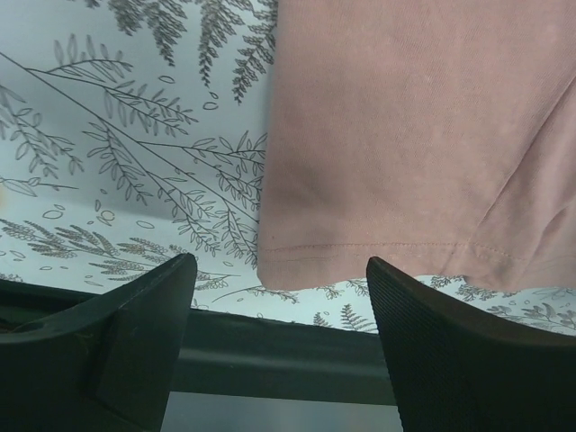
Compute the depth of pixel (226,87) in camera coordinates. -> Around 124 mm.
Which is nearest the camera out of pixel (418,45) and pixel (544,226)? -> Pixel (418,45).
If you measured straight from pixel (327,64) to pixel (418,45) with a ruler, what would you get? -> Around 31 mm.
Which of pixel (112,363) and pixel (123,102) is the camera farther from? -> Pixel (123,102).
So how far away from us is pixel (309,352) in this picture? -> Around 266 mm.
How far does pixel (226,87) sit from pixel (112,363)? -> Around 92 mm.
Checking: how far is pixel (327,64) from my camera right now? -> Around 120 mm.
